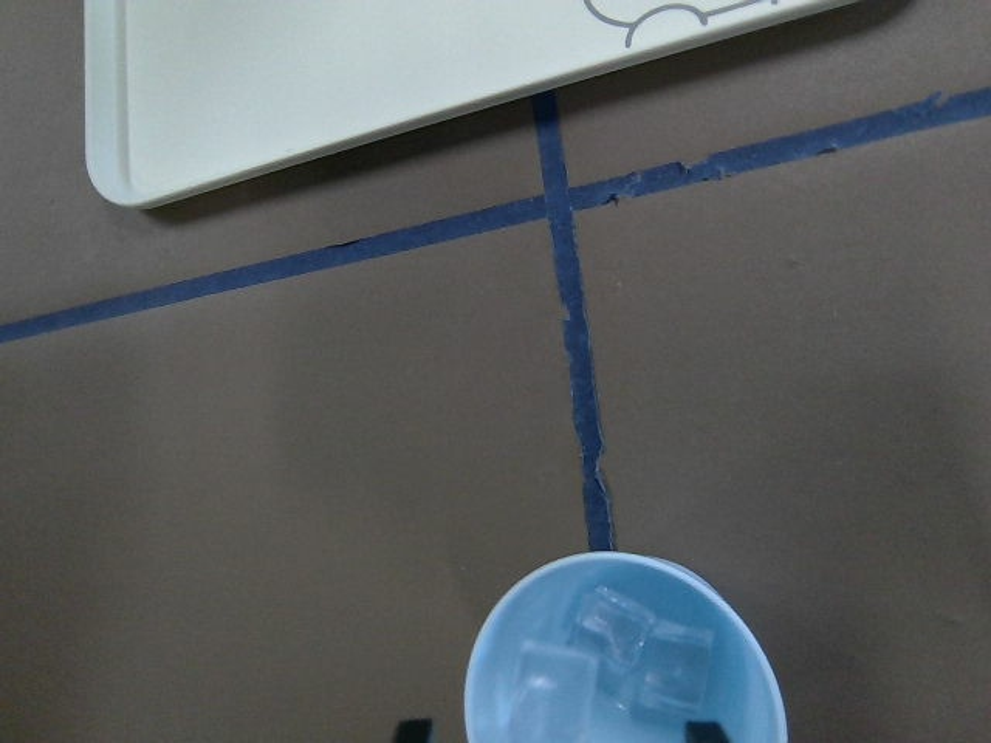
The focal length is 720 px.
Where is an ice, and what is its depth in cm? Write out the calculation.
Pixel: (672, 674)
Endpoints: (668, 711), (680, 626)
Apparent size = √((680 − 668)² + (711 − 626)²) = 86 px
True size ≈ 2.8 cm
Distance = focal length × true size ÷ apparent size = 720 × 2.8 ÷ 86 = 23.4 cm
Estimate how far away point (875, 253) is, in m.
0.242
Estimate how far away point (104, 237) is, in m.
0.354
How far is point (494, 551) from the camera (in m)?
0.270
